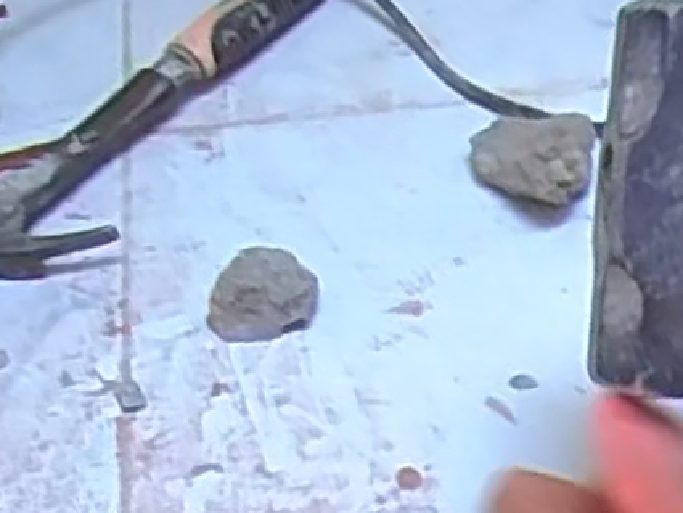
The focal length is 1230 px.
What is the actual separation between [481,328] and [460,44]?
0.184 m

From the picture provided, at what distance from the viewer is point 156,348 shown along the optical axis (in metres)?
0.499

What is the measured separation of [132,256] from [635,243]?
0.909 ft

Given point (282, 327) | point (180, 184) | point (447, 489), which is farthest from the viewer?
point (180, 184)

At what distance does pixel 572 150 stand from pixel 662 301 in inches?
8.52

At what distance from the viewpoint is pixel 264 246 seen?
0.527 m

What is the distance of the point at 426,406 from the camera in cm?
47.5

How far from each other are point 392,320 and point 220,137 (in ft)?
0.444

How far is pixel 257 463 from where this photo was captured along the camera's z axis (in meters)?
0.461

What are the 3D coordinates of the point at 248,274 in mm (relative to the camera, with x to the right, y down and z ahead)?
(-37, 7, 493)

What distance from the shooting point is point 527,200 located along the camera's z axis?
21.16 inches

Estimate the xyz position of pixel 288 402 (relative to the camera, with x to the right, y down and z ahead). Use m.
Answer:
(-0.020, 0.057, 0.479)

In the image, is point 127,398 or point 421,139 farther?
point 421,139

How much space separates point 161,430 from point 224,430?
24mm

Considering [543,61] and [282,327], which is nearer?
[282,327]

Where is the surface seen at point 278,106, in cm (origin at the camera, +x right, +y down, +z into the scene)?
(-3.0, -7.2, 59.2)

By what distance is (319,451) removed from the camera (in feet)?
1.519

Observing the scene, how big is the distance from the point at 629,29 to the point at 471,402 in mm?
206

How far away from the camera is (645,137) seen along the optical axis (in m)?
0.303

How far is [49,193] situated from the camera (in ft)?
1.775

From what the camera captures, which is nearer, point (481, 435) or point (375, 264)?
point (481, 435)

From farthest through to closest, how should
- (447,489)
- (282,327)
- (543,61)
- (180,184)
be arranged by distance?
(543,61), (180,184), (282,327), (447,489)

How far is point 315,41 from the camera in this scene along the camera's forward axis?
61.9 centimetres
